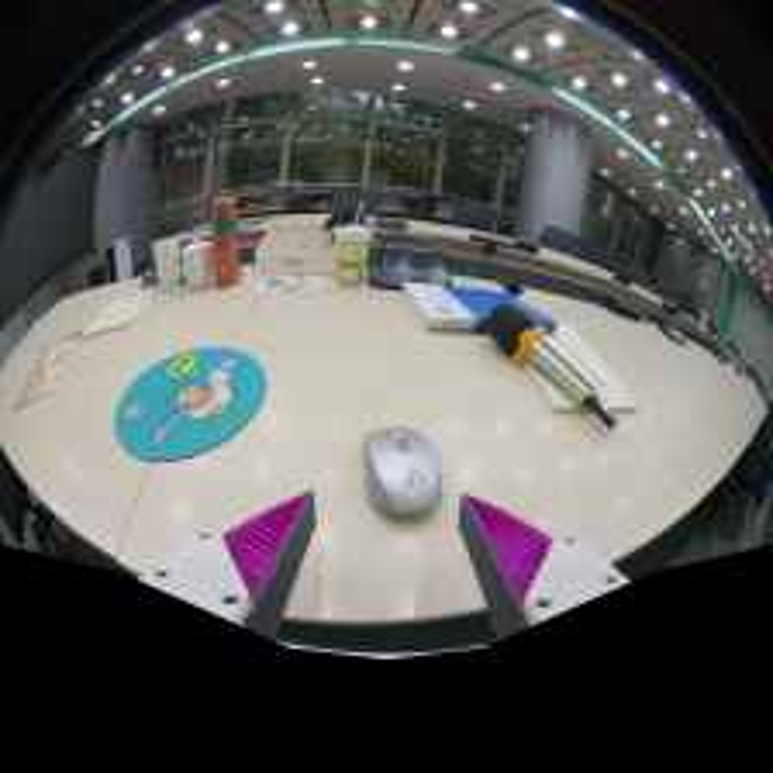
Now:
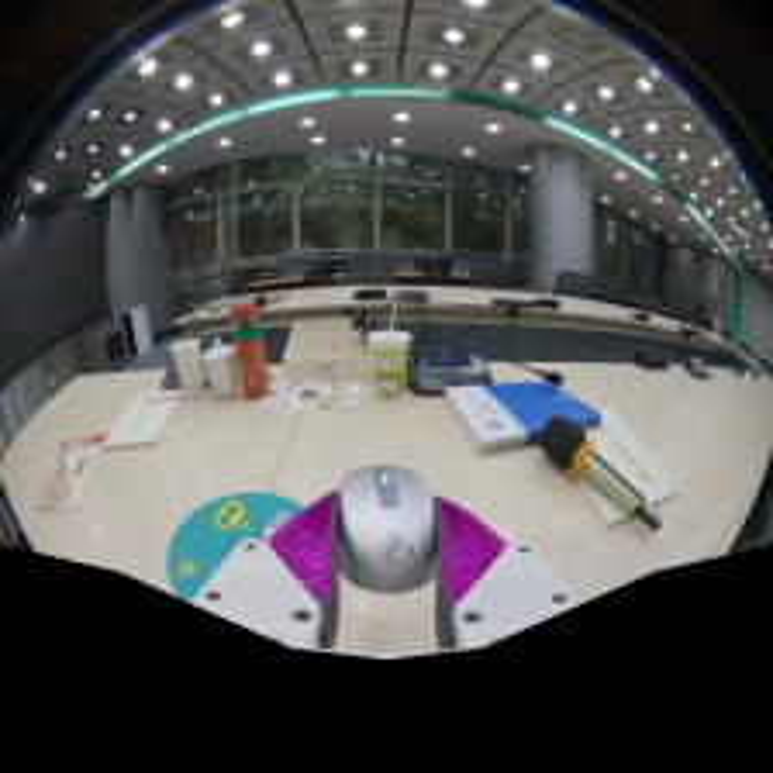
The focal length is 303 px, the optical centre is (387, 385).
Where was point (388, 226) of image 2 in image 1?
[378, 167]
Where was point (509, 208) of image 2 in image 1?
[503, 163]
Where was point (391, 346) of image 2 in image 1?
[354, 237]
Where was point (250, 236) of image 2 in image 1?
[238, 170]
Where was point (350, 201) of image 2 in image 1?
[343, 141]
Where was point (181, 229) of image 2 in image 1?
[170, 165]
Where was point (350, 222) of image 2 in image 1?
[341, 161]
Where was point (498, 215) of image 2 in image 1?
[493, 170]
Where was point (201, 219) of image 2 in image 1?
[191, 154]
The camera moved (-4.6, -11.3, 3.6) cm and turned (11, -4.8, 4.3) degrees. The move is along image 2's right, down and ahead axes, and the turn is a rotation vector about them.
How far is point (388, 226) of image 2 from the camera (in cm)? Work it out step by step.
Match in image 1: (378, 167)
Lens distortion: too large to triangulate
Depth by eye ≈ 471.4 cm
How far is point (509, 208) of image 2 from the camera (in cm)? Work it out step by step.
Match in image 1: (503, 163)
Lens distortion: too large to triangulate
Depth by eye ≈ 473.9 cm
